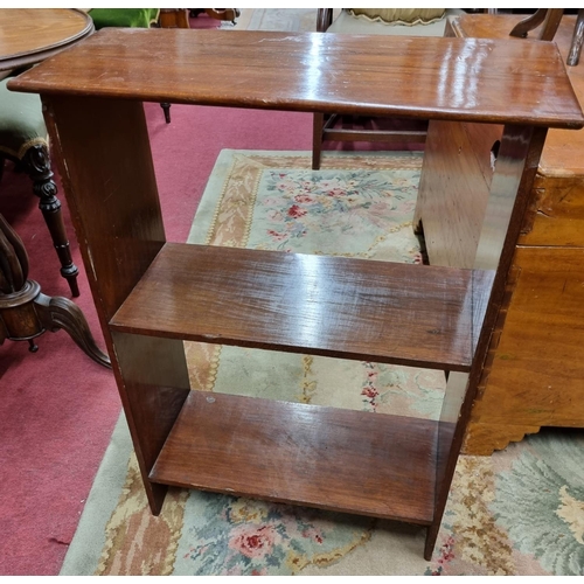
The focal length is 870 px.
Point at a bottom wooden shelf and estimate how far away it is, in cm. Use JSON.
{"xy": [304, 454], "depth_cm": 194.3}
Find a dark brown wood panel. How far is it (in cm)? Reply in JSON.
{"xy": [307, 306], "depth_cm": 167.4}
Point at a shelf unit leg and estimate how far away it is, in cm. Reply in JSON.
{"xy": [484, 315], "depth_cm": 153.0}
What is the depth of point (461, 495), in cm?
200.1
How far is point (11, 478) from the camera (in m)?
2.052
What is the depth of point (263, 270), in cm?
175.6
